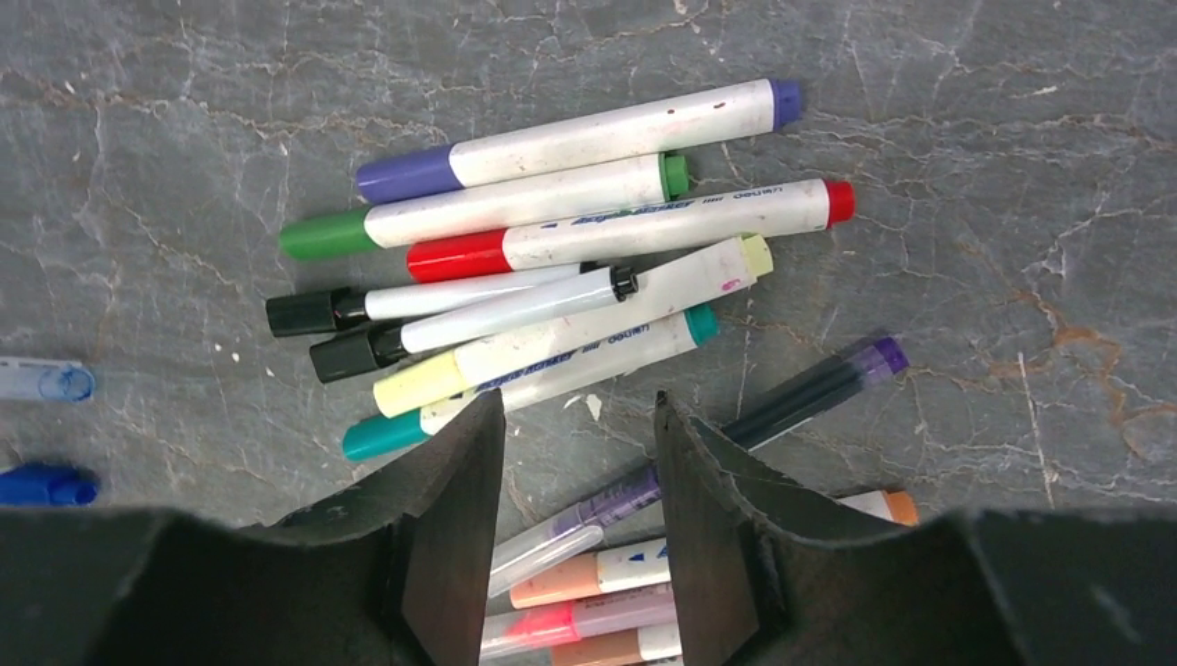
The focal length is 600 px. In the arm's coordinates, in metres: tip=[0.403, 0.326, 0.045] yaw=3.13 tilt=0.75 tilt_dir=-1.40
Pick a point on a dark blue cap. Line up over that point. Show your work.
Dark blue cap: pixel (38, 484)
Where the gripper would land: (593, 381)
Error right in the picture: about -0.207 m
Error up in the picture: about -0.047 m
Picture right, in the arm's axes = (cos(yaw), sin(yaw)) = (cos(3.13), sin(3.13)) = (-1.000, 0.012)
Picture up, in the arm's axes = (-sin(yaw), cos(yaw)) = (-0.012, -1.000)
Move = error right * picture right + error up * picture up = -0.207 * (-1.000, 0.012) + (-0.047) * (-0.012, -1.000) = (0.208, 0.045) m
New position = tip + move = (0.403, 0.326) + (0.208, 0.045) = (0.611, 0.371) m
Distance to move = sqrt(0.208^2 + 0.045^2) = 0.213 m
Already lined up (within 0.02 m)? 0.213 >= 0.02, so no
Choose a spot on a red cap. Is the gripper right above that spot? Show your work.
Red cap: pixel (840, 190)
Where the gripper would land: (593, 381)
Error right in the picture: about 0.062 m
Error up in the picture: about 0.052 m
Picture right, in the arm's axes = (cos(yaw), sin(yaw)) = (cos(3.13), sin(3.13)) = (-1.000, 0.012)
Picture up, in the arm's axes = (-sin(yaw), cos(yaw)) = (-0.012, -1.000)
Move = error right * picture right + error up * picture up = 0.062 * (-1.000, 0.012) + 0.052 * (-0.012, -1.000) = (-0.063, -0.051) m
New position = tip + move = (0.403, 0.326) + (-0.063, -0.051) = (0.340, 0.275) m
Distance to move = sqrt((-0.063)^2 + (-0.051)^2) = 0.081 m
Lined up (within 0.02 m)? 0.081 >= 0.02, so no
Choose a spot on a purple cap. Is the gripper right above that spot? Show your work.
Purple cap: pixel (405, 176)
Where the gripper would land: (593, 381)
Error right in the picture: about -0.054 m
Error up in the picture: about 0.058 m
Picture right, in the arm's axes = (cos(yaw), sin(yaw)) = (cos(3.13), sin(3.13)) = (-1.000, 0.012)
Picture up, in the arm's axes = (-sin(yaw), cos(yaw)) = (-0.012, -1.000)
Move = error right * picture right + error up * picture up = -0.054 * (-1.000, 0.012) + 0.058 * (-0.012, -1.000) = (0.053, -0.059) m
New position = tip + move = (0.403, 0.326) + (0.053, -0.059) = (0.456, 0.267) m
Distance to move = sqrt(0.053^2 + (-0.059)^2) = 0.079 m
Lined up (within 0.02 m)? 0.079 >= 0.02, so no
